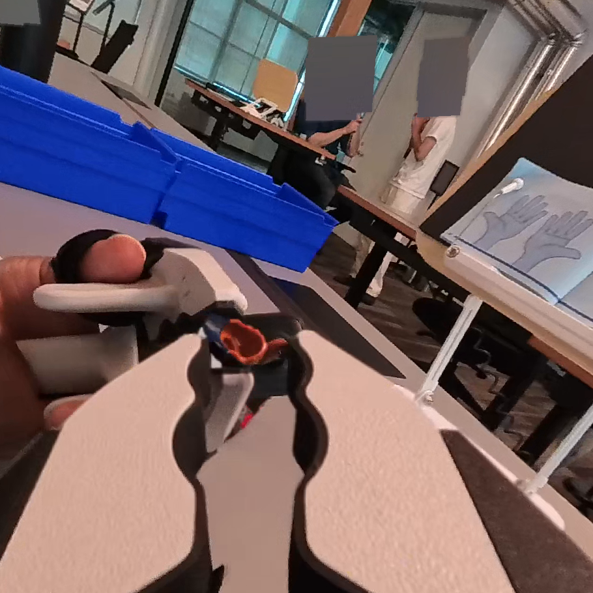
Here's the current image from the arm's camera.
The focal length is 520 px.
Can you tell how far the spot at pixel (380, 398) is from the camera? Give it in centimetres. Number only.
10.3
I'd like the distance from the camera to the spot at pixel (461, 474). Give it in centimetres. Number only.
8.4
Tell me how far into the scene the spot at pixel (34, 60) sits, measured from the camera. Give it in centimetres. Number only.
94.6
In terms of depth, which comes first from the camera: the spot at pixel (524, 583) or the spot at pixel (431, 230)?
spot at pixel (524, 583)
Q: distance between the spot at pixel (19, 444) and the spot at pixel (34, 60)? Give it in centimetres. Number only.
94.9
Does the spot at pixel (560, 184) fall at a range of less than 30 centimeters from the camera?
no
